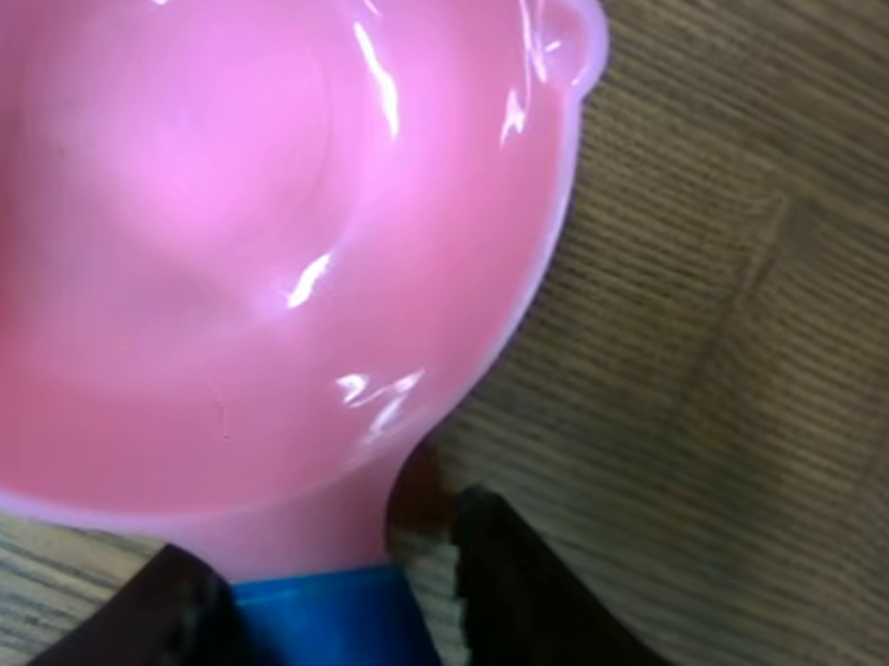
### Seen from behind a backlit sign showing this photo, does the pink plastic scoop seen at 127,142 appear to the right or left of the blue handle seen at 338,619?
right

### Suppose a fan blew on the pink plastic scoop seen at 127,142 from the side that faces the centre of the picture. Which way would it get pushed, right or left?
left

### Which is safer from a crop that removes the top part of the photo, the pink plastic scoop seen at 127,142 or the blue handle seen at 338,619?
the blue handle

